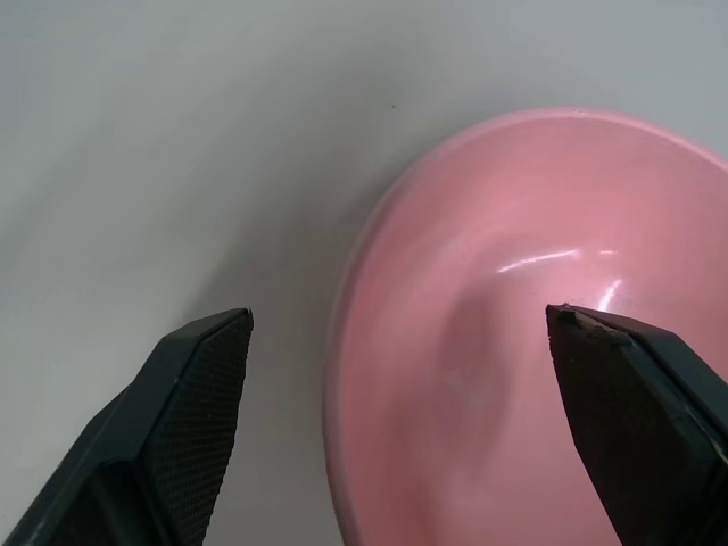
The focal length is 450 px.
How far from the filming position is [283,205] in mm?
155

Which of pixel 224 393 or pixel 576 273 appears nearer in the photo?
pixel 224 393

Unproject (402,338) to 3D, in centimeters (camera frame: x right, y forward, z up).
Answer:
(1.2, 11.9, -1.7)

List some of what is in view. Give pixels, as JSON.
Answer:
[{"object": "pink bowl", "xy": [535, 342]}]

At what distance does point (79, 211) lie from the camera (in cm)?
14.1

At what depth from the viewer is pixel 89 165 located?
14.6 cm

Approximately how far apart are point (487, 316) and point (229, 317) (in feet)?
0.24

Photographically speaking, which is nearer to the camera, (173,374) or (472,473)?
(173,374)

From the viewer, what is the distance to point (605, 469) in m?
0.08

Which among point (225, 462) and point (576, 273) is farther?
point (576, 273)

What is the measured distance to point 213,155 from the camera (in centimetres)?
15.5

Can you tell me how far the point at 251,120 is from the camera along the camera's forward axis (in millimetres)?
161

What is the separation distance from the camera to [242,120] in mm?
161

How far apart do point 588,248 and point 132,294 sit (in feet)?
0.46

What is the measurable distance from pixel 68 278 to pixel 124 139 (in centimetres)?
5.0

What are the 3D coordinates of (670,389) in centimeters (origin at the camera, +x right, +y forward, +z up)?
(4.6, 6.5, -1.7)

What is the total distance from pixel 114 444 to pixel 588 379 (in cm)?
7.9

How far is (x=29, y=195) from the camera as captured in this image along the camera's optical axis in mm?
139
